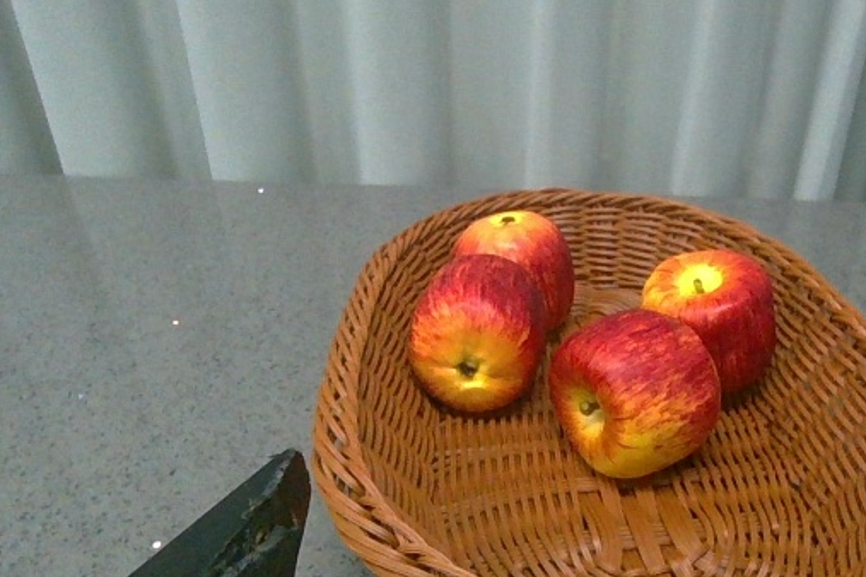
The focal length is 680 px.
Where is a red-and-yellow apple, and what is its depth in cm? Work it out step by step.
Position in the image: (718, 291)
Edges: (674, 256), (771, 360)
Size in the image = sqrt((771 - 674)^2 + (360 - 256)^2) = 142 px
Actual size: about 6.8 cm
Distance from the camera = focal length * actual size / size in the image = 680 * 6.8 / 142 = 32.6 cm
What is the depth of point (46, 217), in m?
0.579
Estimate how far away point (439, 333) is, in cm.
30.4
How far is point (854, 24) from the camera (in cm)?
57.4
